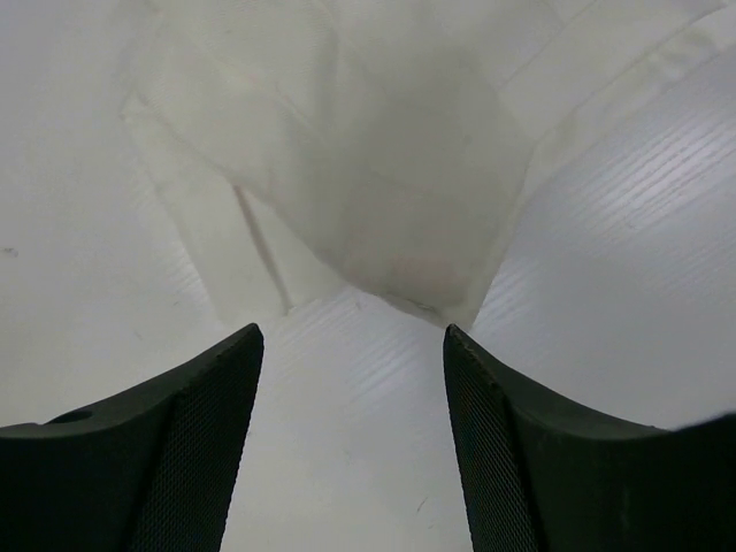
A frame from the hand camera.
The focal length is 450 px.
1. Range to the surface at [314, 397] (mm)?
Estimated at 272 mm.
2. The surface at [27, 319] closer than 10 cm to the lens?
No.
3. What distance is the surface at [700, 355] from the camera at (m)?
About 0.257 m.
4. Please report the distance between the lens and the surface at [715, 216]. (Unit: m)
0.229 m from the camera.
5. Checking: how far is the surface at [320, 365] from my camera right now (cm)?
Depth: 26.5 cm.
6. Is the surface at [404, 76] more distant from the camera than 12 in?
No.
